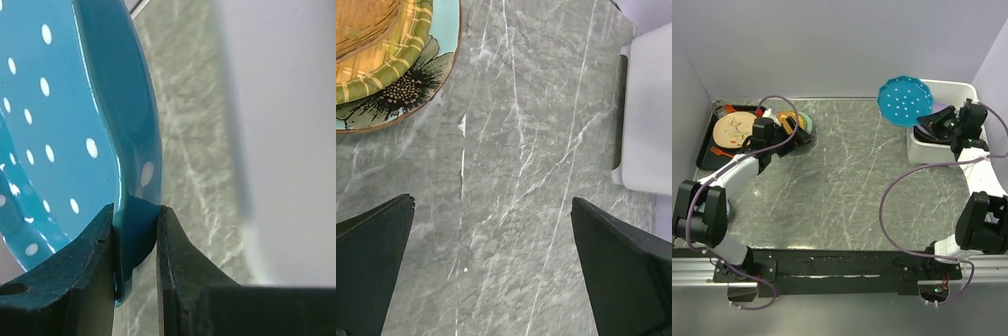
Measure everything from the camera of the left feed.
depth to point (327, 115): 23.6 centimeters
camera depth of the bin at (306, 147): 24.5 centimeters
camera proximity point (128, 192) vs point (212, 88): Point (128, 192)
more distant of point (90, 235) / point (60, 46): Point (60, 46)
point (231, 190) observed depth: 43.8 centimeters
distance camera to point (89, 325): 7.5 centimeters
